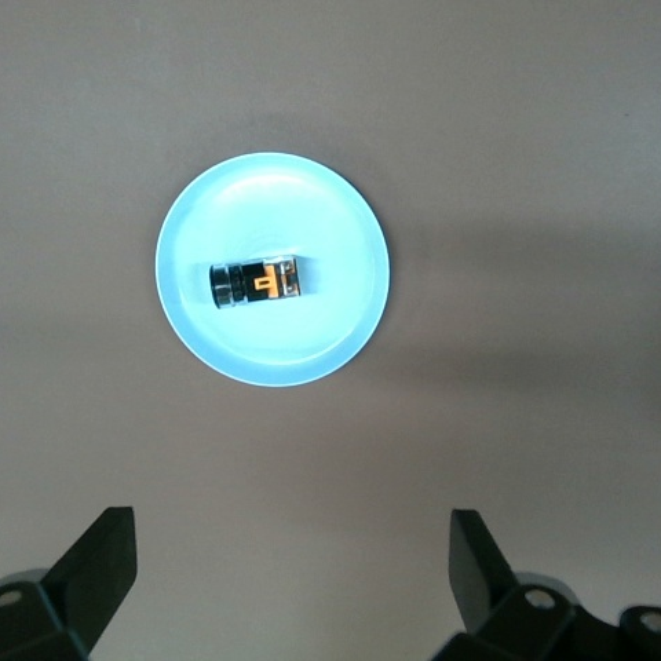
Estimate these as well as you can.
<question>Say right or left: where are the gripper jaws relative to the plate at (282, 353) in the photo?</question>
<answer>right</answer>
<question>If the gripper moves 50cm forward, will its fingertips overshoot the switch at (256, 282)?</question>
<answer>yes</answer>
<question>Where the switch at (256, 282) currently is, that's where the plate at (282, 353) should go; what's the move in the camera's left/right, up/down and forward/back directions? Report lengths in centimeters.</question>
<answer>left: 1.5cm, up: 5.5cm, back: 5.2cm</answer>
